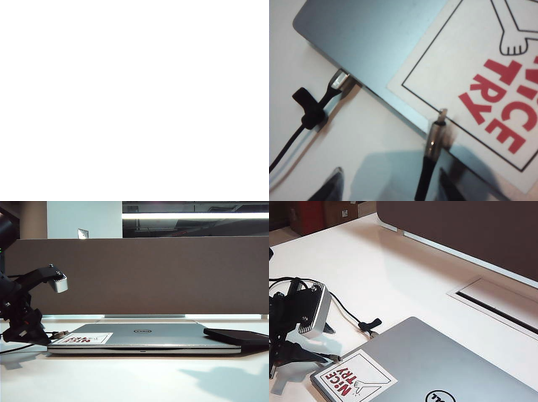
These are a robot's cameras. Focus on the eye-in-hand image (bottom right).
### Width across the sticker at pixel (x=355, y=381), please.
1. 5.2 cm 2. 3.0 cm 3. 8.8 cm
3. 8.8 cm

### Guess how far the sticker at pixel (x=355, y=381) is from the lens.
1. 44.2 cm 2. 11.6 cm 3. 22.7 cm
1. 44.2 cm

